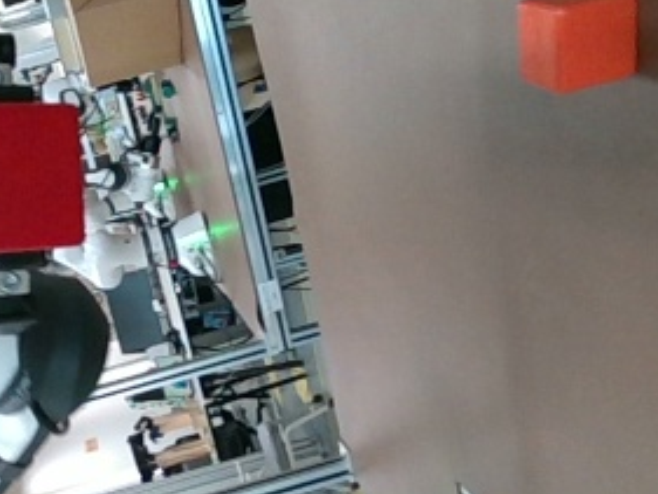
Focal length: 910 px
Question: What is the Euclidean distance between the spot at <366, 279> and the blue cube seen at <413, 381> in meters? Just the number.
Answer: Not visible

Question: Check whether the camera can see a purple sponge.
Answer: No

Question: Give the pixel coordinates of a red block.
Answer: <3, 174>

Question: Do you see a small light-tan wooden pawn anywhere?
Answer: No

